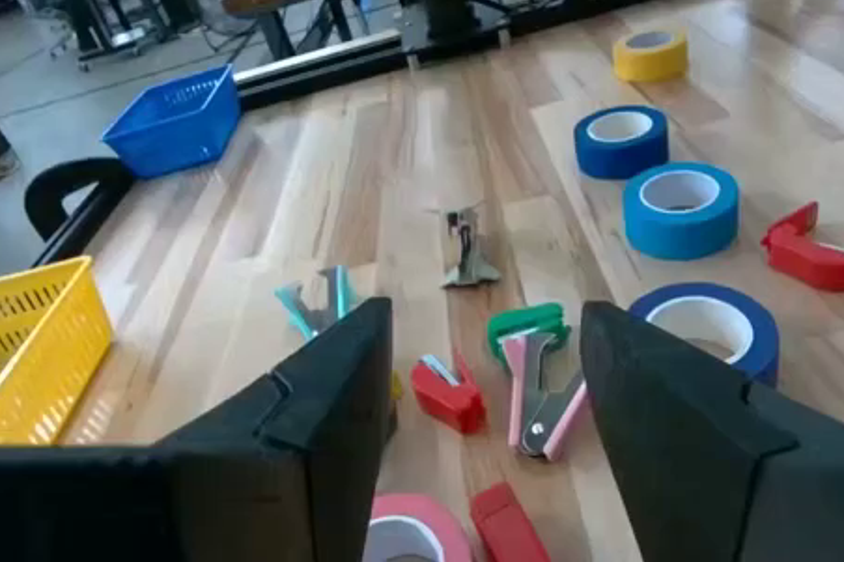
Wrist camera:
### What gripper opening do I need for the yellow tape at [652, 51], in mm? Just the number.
59

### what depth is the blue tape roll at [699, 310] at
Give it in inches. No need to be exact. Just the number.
11

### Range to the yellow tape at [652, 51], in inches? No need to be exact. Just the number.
20

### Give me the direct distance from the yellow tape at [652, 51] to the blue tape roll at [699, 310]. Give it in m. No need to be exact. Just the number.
0.31

